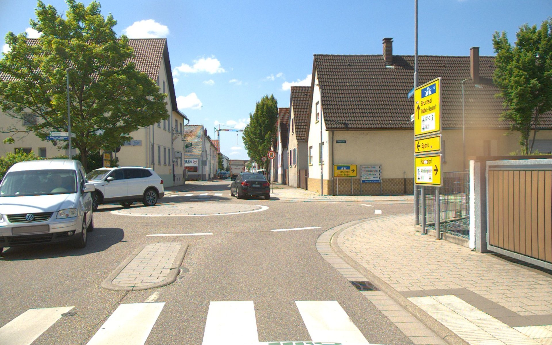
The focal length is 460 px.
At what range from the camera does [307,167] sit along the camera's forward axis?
1629 inches

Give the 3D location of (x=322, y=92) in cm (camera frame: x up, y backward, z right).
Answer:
(462, -2922, 262)

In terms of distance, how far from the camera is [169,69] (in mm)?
47432

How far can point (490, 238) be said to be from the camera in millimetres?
8364

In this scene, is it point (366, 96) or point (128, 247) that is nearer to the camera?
point (128, 247)

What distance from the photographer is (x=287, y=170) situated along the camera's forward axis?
50566 millimetres

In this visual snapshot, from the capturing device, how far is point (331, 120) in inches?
1097

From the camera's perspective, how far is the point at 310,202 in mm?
21484

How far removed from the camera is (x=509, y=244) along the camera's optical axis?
7782mm

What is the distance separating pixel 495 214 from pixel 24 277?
7736 mm

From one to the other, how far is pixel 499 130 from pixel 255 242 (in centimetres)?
2376

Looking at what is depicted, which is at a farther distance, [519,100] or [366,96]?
[366,96]

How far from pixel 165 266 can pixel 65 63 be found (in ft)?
72.4

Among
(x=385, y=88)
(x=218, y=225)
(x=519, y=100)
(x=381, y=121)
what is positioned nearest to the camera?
(x=218, y=225)

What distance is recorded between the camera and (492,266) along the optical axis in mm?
7198

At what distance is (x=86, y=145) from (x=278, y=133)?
1418 inches

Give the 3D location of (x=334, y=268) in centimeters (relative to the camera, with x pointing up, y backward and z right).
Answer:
(-150, -743, 87)

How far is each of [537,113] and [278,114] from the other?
35.4 meters

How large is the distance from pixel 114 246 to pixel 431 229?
6.94m

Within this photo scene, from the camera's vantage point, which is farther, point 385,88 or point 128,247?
point 385,88

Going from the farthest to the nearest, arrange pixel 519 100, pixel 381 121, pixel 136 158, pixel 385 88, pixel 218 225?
pixel 136 158 > pixel 385 88 > pixel 381 121 > pixel 519 100 > pixel 218 225

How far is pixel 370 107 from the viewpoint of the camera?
28883mm

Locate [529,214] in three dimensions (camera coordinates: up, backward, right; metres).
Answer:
(-0.66, -7.21, 3.86)
